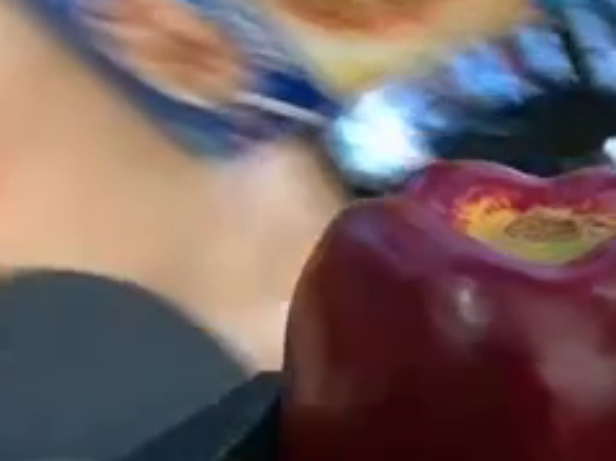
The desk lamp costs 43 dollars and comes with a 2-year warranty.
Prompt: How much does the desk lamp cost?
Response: 43 dollars

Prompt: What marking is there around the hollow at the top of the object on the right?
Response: Yellow-orange streaks

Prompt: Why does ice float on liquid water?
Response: Ice floats because it is less dense than liquid water.

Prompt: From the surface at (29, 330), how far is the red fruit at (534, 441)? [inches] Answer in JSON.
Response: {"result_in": 17.8}

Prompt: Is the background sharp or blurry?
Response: Blurry

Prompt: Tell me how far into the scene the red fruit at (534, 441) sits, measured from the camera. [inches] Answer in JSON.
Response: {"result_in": 2.9}

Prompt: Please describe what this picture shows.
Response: A shiny dark red fruit that looks like an apple is close to the camera, with a dark grey shape at the lower left and a colourful blue and orange item on a beige surface behind.

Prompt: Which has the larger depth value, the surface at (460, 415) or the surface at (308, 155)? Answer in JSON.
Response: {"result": "surface at (308, 155)"}

